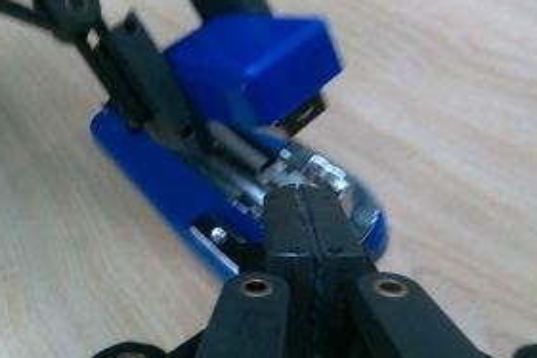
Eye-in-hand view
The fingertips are 3.7 centimetres off the work surface.
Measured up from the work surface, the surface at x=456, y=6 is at 0.0 centimetres.
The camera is 13.1 centimetres above the work surface.
